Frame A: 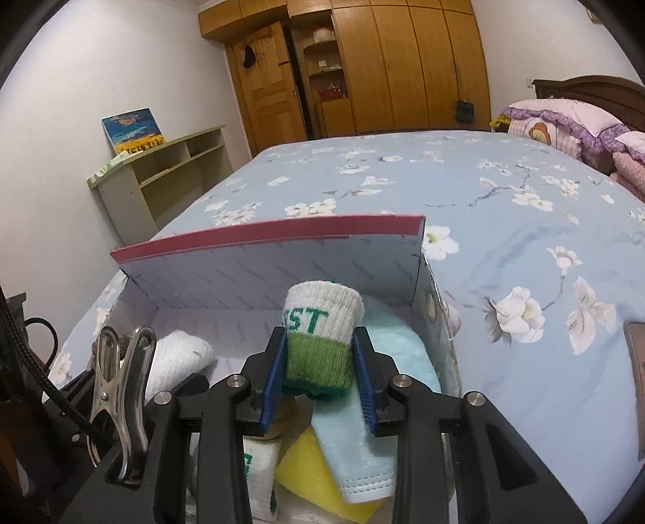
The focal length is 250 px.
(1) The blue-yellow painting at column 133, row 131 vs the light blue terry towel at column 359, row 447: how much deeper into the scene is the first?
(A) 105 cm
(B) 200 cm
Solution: A
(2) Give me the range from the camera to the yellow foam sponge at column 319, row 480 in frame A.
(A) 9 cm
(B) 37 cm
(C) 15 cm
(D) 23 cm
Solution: A
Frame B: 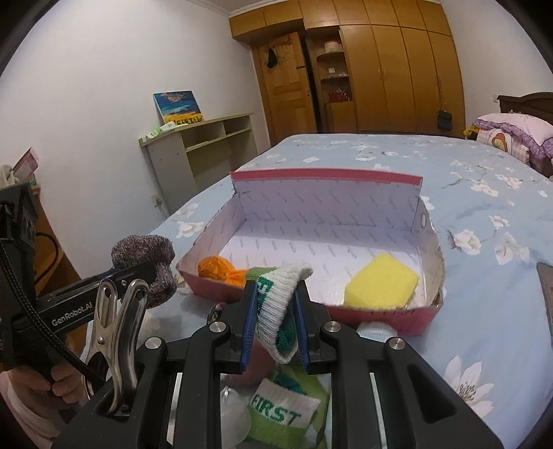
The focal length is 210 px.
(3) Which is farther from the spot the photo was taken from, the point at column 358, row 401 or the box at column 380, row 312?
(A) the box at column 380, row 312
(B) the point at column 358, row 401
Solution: A
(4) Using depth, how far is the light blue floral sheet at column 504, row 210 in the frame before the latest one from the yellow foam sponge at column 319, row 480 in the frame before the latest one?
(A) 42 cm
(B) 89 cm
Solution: A
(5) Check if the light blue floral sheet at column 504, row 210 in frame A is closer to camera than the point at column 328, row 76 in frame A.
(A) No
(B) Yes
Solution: B
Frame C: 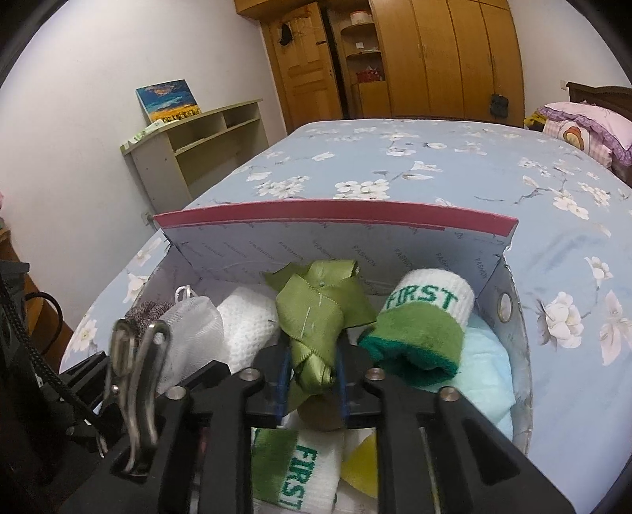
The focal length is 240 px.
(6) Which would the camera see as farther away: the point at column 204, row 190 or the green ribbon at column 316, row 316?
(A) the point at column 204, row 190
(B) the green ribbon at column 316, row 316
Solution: A
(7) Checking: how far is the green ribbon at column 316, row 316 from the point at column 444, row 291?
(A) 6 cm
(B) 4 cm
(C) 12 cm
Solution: A
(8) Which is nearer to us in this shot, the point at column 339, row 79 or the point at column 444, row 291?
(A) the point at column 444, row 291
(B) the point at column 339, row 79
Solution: A
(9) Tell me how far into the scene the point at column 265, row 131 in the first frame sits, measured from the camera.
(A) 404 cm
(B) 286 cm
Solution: B
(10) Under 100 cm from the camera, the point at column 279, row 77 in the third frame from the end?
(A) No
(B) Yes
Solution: A
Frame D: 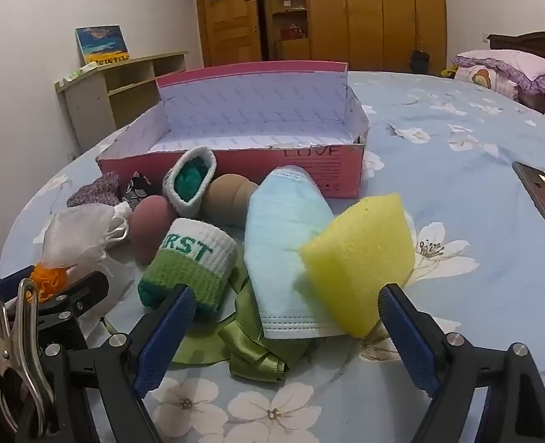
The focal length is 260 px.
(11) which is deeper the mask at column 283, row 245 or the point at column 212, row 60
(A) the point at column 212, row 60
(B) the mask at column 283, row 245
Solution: A
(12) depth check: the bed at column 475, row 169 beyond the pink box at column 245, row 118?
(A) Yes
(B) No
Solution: B
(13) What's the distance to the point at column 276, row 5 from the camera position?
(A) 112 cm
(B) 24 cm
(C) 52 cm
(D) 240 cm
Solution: D
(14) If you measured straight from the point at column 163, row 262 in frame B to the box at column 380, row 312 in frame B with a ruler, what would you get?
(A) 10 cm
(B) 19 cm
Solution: B
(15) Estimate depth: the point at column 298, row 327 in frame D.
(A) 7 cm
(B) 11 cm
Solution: B
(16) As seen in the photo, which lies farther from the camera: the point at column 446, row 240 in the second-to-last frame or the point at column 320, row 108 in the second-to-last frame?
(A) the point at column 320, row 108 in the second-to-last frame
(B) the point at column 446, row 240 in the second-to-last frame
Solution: A
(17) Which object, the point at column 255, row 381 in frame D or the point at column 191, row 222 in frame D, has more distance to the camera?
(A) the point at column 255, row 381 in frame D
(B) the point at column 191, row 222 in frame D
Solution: B
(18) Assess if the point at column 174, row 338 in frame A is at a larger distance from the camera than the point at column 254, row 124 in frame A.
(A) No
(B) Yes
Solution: A
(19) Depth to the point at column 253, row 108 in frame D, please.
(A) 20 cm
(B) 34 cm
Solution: B
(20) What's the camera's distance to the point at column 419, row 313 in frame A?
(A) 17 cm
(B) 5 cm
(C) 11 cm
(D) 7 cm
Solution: A
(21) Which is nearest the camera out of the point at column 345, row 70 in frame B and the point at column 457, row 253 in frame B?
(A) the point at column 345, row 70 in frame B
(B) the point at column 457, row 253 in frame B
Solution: B
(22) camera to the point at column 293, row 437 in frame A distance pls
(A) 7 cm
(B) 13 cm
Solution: B
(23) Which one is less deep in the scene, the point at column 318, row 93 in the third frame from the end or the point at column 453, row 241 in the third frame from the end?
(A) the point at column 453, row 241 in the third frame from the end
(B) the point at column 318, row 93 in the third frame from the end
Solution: A
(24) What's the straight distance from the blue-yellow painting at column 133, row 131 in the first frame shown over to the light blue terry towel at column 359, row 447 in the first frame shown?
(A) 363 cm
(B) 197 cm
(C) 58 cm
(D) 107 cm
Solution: B
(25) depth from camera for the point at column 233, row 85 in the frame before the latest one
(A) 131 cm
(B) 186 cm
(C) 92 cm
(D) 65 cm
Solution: B
